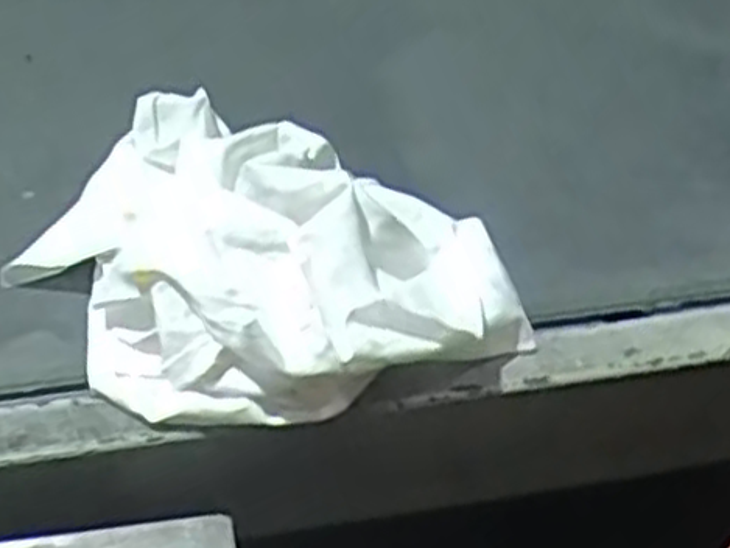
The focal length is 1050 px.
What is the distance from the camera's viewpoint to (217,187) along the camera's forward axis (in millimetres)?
570

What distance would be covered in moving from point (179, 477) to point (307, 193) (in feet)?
0.505

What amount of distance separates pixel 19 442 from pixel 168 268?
0.109m

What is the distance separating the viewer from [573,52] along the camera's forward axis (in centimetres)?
105.6

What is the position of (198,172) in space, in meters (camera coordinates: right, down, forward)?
(-0.094, -0.058, 0.593)

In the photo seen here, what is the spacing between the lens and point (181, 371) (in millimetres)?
494

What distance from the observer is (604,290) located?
1.987 feet

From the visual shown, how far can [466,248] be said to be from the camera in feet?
1.882

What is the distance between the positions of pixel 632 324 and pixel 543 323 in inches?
1.91

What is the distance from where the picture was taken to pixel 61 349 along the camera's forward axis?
1.814ft

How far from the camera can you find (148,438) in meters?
0.494

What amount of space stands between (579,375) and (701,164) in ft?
0.850

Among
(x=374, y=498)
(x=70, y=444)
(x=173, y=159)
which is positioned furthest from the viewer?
(x=173, y=159)

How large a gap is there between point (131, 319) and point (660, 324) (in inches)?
11.10

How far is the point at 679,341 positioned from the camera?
0.562 m

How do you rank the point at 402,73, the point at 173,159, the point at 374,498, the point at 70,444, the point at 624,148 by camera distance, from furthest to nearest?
1. the point at 402,73
2. the point at 624,148
3. the point at 173,159
4. the point at 374,498
5. the point at 70,444

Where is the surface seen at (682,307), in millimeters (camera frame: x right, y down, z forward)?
(176, 19, 597)

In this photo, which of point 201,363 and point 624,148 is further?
point 624,148

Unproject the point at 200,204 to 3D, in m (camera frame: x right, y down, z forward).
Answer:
(-0.088, -0.037, 0.559)

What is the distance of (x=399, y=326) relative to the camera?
0.500 meters

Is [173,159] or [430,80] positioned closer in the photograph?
[173,159]

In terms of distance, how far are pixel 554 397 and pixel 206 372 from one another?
6.88 inches
